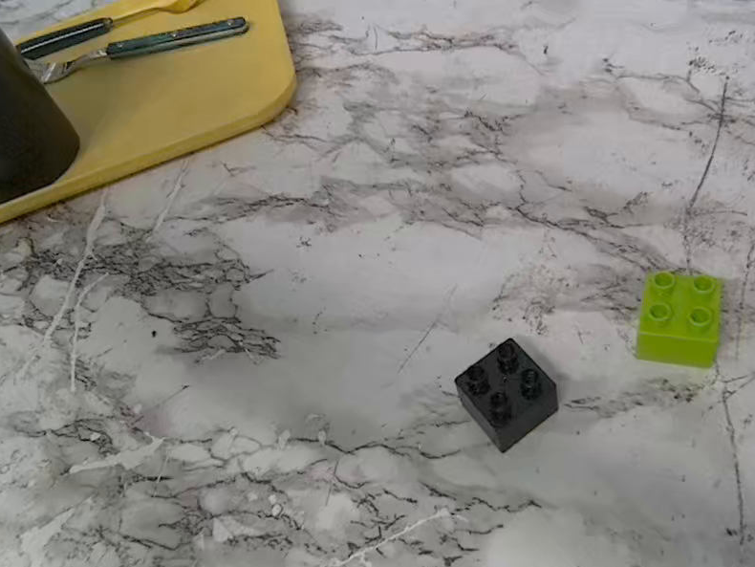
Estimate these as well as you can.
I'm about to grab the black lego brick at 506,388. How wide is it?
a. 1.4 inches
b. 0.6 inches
a
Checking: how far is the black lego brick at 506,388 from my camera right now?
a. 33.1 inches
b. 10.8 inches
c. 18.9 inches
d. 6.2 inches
b
